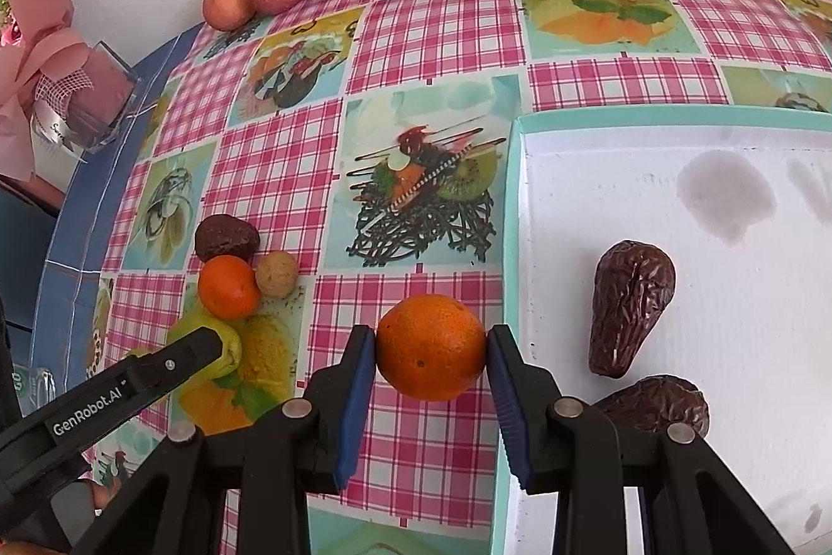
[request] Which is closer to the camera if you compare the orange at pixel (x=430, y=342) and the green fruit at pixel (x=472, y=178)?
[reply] The orange
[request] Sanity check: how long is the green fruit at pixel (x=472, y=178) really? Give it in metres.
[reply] 0.037 metres
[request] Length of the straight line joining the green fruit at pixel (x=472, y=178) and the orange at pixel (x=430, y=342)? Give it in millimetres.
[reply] 114 millimetres
